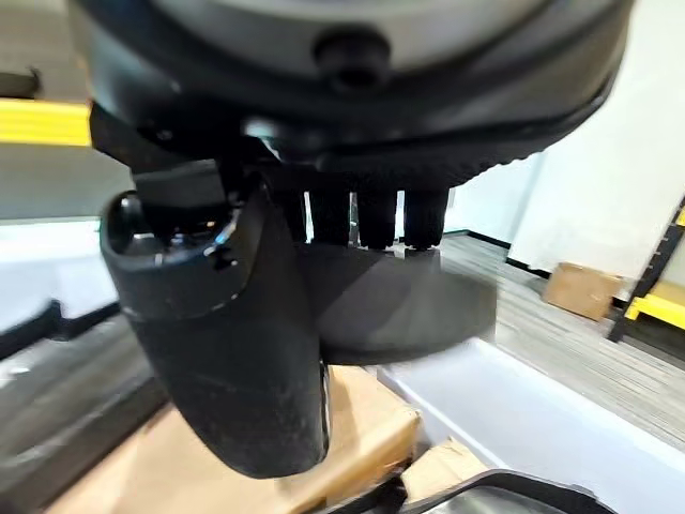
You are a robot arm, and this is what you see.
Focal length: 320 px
Point (461, 277) lies at roughly 114 millimetres from the camera.
The camera sees point (131, 196) at a depth of 66 millimetres.
Measured point to point, point (461, 277) and point (604, 328) are 1497 millimetres apart.
